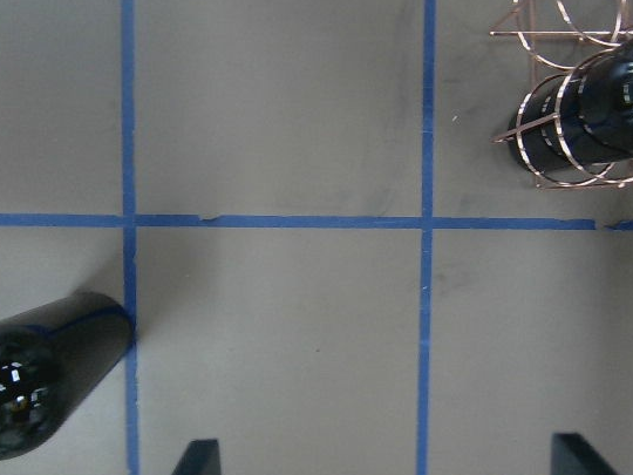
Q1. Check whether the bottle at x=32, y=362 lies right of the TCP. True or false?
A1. False

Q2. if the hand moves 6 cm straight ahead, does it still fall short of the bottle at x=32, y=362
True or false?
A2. True

